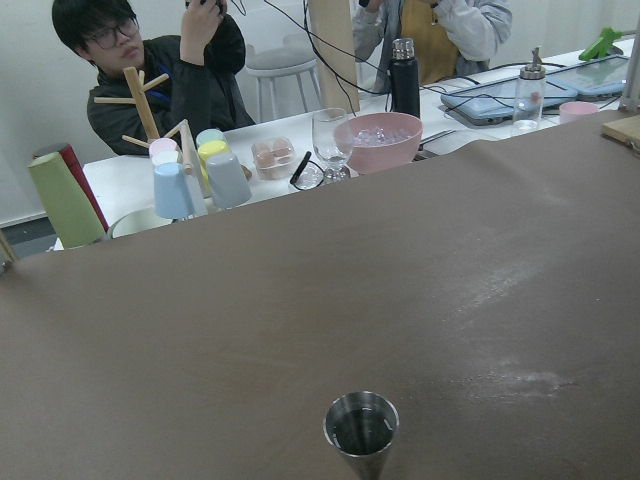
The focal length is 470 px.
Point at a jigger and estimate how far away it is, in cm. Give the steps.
Pixel: (361, 425)
Opposite edges: (347, 461), (372, 393)
Apparent span = √((372 − 347)² + (461 − 393)²) = 72 px
True span ≈ 4.7 cm
Depth = focal length × true span ÷ apparent span = 470 × 4.7 ÷ 72 = 30.7 cm
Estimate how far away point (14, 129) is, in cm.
229.4
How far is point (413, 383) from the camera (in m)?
0.45
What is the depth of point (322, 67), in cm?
131.4
